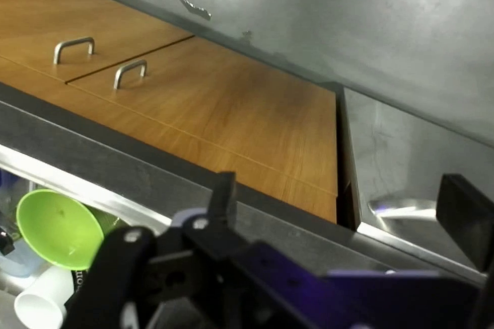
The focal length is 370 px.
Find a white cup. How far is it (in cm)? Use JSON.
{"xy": [39, 305], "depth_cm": 60.2}
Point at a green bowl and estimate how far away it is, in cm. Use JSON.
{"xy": [61, 230], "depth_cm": 57.2}
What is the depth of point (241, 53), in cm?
118.4
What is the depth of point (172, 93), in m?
0.690
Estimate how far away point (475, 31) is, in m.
1.053
